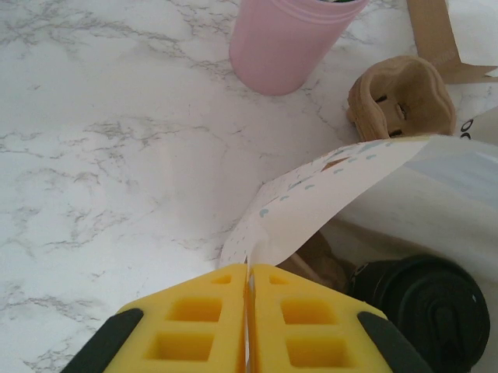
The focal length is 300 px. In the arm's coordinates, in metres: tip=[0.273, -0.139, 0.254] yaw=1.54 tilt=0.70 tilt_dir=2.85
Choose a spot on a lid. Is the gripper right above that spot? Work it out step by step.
Lid: pixel (434, 302)
Spot straight below the gripper: (203, 248)
Error right in the image: about 0.163 m
Error up in the image: about -0.034 m
Image right, in the arm's axes = (cos(yaw), sin(yaw)) = (cos(1.54), sin(1.54)) = (0.031, 1.000)
Image up, in the arm's axes = (-sin(yaw), cos(yaw)) = (-1.000, 0.031)
Move = error right * image right + error up * image up = 0.163 * (0.031, 1.000) + (-0.034) * (-1.000, 0.031) = (0.039, 0.162) m
Target = tip + move = (0.273, -0.139) + (0.039, 0.162) = (0.312, 0.023) m
Distance to move = sqrt(0.039^2 + 0.162^2) = 0.167 m
Lined up (within 0.02 m)? 0.167 >= 0.02, so no
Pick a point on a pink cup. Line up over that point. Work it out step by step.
Pink cup: pixel (282, 38)
Spot straight below the gripper: (203, 248)
Error right in the image: about 0.055 m
Error up in the image: about 0.186 m
Image right, in the arm's axes = (cos(yaw), sin(yaw)) = (cos(1.54), sin(1.54)) = (0.031, 1.000)
Image up, in the arm's axes = (-sin(yaw), cos(yaw)) = (-1.000, 0.031)
Move = error right * image right + error up * image up = 0.055 * (0.031, 1.000) + 0.186 * (-1.000, 0.031) = (-0.184, 0.061) m
Target = tip + move = (0.273, -0.139) + (-0.184, 0.061) = (0.089, -0.078) m
Distance to move = sqrt((-0.184)^2 + 0.061^2) = 0.194 m
Lined up before the move (within 0.02 m)? 0.194 >= 0.02, so no
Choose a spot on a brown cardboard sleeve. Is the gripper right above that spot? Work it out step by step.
Brown cardboard sleeve: pixel (434, 39)
Spot straight below the gripper: (203, 248)
Error right in the image: about 0.289 m
Error up in the image: about 0.273 m
Image right, in the arm's axes = (cos(yaw), sin(yaw)) = (cos(1.54), sin(1.54)) = (0.031, 1.000)
Image up, in the arm's axes = (-sin(yaw), cos(yaw)) = (-1.000, 0.031)
Move = error right * image right + error up * image up = 0.289 * (0.031, 1.000) + 0.273 * (-1.000, 0.031) = (-0.264, 0.297) m
Target = tip + move = (0.273, -0.139) + (-0.264, 0.297) = (0.009, 0.158) m
Distance to move = sqrt((-0.264)^2 + 0.297^2) = 0.397 m
Lined up (within 0.02 m)? 0.397 >= 0.02, so no
